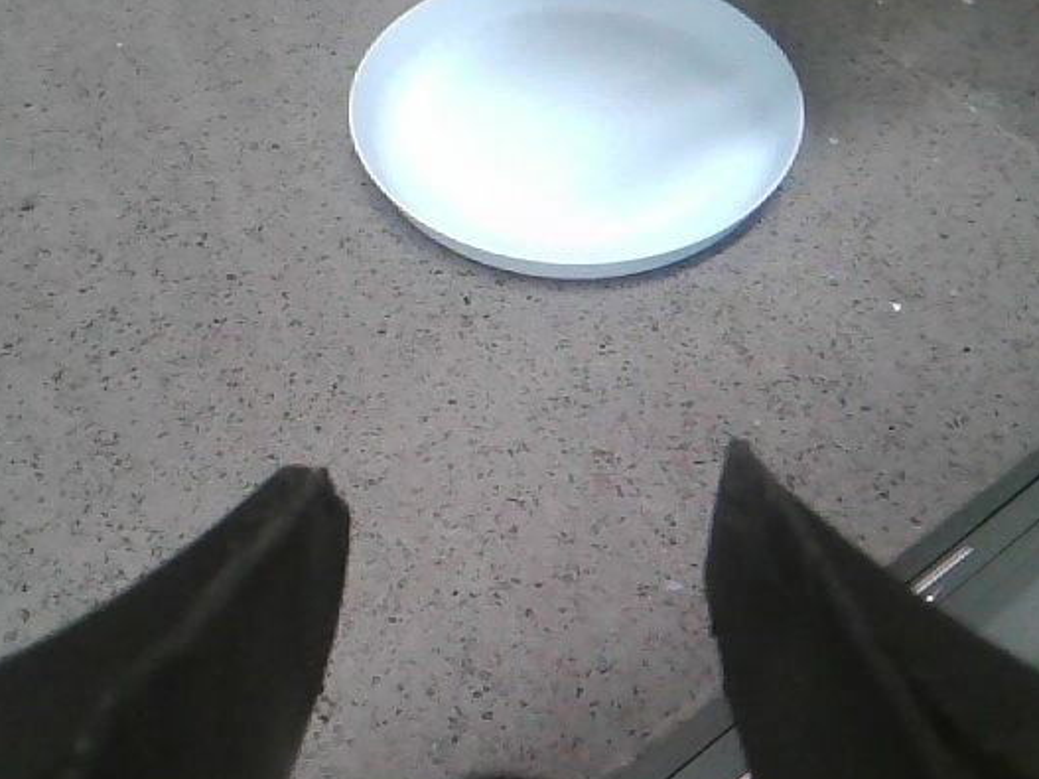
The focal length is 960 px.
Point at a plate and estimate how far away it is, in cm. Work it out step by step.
Position in the image: (568, 121)
Endpoints: (349, 121), (801, 121)
Size in pixels = 801 - 349 = 452 px
Real size ≈ 17.9 cm
Depth = focal length · real size / size in pixels = 960 · 17.9 / 452 = 38.0 cm
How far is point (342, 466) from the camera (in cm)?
31.2
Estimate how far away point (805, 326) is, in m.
0.34
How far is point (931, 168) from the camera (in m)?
0.39
